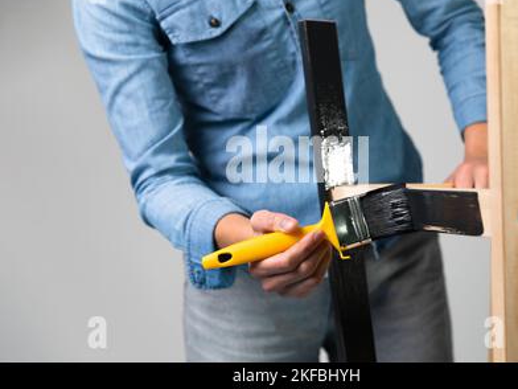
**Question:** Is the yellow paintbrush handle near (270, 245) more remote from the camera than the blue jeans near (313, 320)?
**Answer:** No

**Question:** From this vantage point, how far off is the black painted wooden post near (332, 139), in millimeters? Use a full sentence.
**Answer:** The z-distance from the camera to the black painted wooden post near (332, 139) is 1508 millimeters.

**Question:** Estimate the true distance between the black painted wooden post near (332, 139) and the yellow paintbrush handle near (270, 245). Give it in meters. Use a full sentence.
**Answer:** The distance separating the black painted wooden post near (332, 139) and the yellow paintbrush handle near (270, 245) is roughly 0.149 meters.

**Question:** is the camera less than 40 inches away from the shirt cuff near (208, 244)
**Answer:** No

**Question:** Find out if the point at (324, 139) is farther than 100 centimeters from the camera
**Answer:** Yes

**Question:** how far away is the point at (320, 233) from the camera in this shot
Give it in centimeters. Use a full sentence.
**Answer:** The point at (320, 233) lies at roughly 143.1 centimeters from the camera.

